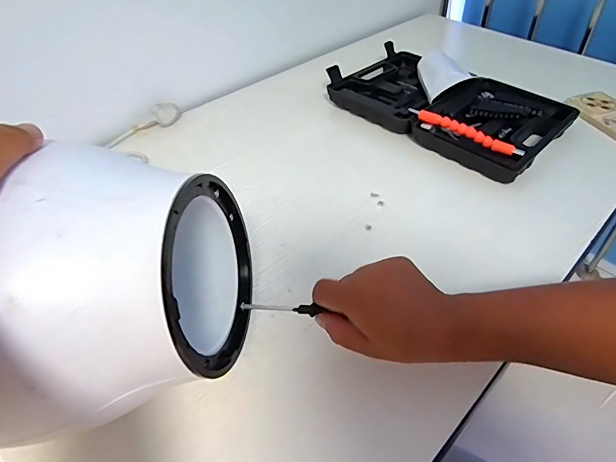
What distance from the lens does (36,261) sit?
22.3 centimetres

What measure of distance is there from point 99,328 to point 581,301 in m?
0.322

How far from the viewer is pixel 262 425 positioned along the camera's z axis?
1.136 ft

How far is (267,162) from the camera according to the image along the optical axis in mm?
604

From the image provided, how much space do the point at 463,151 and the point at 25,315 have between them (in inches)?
19.36

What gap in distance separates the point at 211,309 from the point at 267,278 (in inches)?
4.50

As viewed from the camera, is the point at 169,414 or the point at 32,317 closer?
the point at 32,317

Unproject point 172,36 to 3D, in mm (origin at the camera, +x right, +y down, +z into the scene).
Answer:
(-366, -533, 1162)

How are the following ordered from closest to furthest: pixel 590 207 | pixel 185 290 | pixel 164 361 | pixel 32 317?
pixel 32 317, pixel 164 361, pixel 185 290, pixel 590 207

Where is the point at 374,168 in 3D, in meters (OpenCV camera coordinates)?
(0.094, -0.087, 0.570)

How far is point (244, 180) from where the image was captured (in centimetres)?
58.8

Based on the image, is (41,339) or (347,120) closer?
(41,339)

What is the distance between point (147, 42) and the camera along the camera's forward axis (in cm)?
115.0

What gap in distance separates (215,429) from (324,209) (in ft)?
0.877

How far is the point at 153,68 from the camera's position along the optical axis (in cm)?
117.4

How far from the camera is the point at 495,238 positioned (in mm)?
468

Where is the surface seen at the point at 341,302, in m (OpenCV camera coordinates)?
(0.026, 0.053, 0.307)

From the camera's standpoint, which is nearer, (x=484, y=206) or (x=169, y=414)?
(x=169, y=414)

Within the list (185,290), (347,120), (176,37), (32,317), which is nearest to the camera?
(32,317)

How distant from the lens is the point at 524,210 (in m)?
0.502

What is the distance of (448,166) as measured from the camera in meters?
0.556

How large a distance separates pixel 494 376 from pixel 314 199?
0.973 feet

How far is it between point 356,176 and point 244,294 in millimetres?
275
